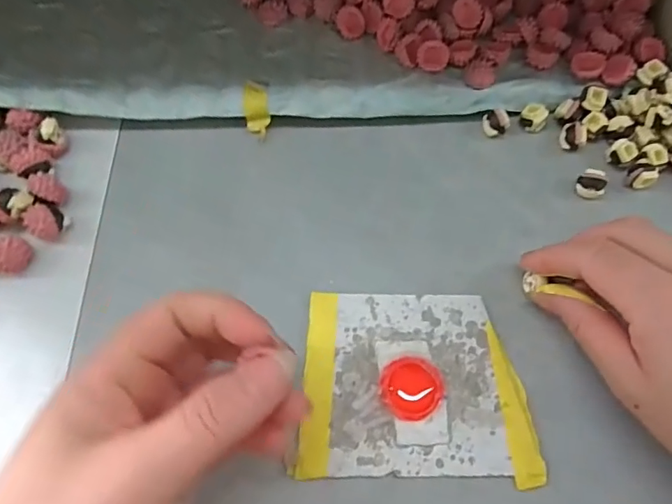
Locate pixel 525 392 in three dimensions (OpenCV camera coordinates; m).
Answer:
(0.094, 0.070, 0.240)

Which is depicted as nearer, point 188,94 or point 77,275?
point 77,275

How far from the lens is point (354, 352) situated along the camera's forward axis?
0.251 metres

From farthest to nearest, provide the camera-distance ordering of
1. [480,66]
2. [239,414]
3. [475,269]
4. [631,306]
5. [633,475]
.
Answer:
1. [480,66]
2. [475,269]
3. [633,475]
4. [631,306]
5. [239,414]

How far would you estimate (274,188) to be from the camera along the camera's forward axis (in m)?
0.296

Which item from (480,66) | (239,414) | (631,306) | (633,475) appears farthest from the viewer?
(480,66)

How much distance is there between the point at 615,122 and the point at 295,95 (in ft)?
0.657

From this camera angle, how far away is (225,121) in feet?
1.020

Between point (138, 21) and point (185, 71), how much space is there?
67 mm

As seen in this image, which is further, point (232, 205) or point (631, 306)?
point (232, 205)

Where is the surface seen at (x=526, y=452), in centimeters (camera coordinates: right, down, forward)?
(9.0, 9.4, 22.7)

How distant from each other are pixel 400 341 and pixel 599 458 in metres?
0.108

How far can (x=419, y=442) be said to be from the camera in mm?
232

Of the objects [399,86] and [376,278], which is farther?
[399,86]

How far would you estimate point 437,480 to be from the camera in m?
0.225

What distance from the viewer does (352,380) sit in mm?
245

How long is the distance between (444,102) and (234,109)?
0.431ft

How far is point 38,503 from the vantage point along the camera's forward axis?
152mm

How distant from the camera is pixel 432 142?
0.306 metres

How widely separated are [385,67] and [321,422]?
8.79 inches

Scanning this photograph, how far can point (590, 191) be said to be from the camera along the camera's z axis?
11.19 inches

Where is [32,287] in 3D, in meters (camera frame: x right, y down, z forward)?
(-0.163, 0.019, 0.274)

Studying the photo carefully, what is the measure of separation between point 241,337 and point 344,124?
17.1cm
